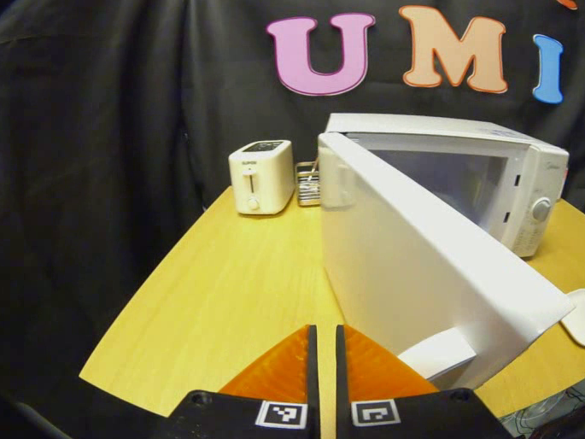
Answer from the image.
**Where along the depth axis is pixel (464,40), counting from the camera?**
19.4 inches

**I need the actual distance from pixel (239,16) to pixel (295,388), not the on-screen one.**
37.2 inches

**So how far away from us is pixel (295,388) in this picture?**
3.3 inches

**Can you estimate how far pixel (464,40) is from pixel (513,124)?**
13.2 inches

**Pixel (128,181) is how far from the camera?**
24.2 inches

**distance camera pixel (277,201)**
25.6 inches

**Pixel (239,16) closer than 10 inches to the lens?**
no

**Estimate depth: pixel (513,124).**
23.3 inches

